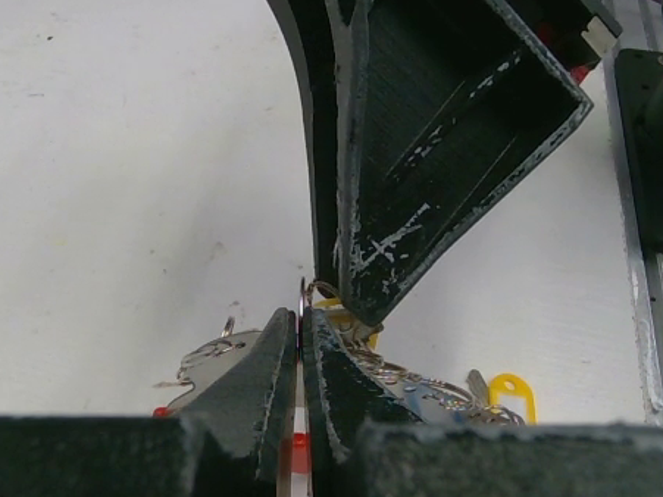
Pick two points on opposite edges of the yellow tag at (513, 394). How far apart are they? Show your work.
Actual span ~ 2.3 cm
Endpoints: (490, 383), (534, 405)
Apparent span = sqrt((534 - 490)**2 + (405 - 383)**2) = 49 px
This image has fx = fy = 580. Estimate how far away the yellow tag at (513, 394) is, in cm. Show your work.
Depth = focal length * actual span / apparent span = 580 * 2.3 / 49 = 27.2 cm
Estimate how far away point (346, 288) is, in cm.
15.1
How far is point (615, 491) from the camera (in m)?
0.031
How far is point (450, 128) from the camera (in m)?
0.151
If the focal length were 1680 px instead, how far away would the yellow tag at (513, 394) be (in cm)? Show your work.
Depth = focal length * actual span / apparent span = 1680 * 2.3 / 49 = 78.9 cm
